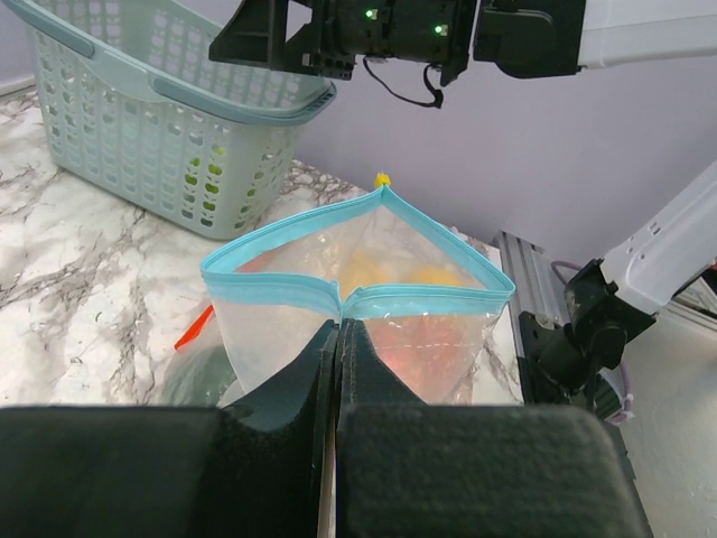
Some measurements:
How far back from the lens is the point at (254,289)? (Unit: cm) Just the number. 17.2
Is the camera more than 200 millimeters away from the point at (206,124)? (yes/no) yes
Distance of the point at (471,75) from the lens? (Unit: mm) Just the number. 630
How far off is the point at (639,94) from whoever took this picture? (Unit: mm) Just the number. 606
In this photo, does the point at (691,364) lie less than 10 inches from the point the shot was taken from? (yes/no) no
